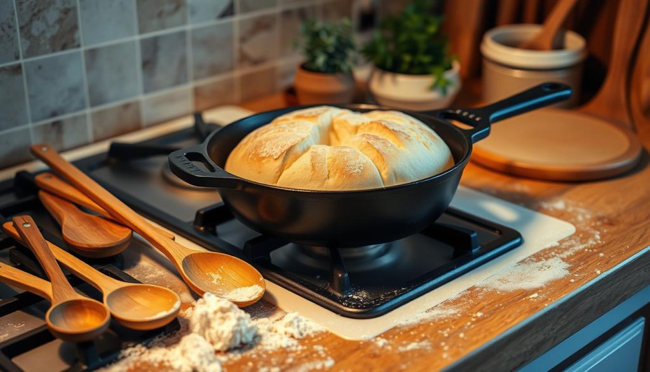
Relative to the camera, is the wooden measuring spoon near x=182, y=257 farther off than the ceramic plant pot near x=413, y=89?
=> no
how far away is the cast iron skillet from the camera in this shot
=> Close to 3.8 ft.
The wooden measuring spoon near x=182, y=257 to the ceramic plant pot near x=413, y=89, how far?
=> Approximately 1.9 ft.
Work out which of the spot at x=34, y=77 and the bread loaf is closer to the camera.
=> The bread loaf is closer to the camera.
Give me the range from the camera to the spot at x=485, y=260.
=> Its depth is about 4.2 ft.
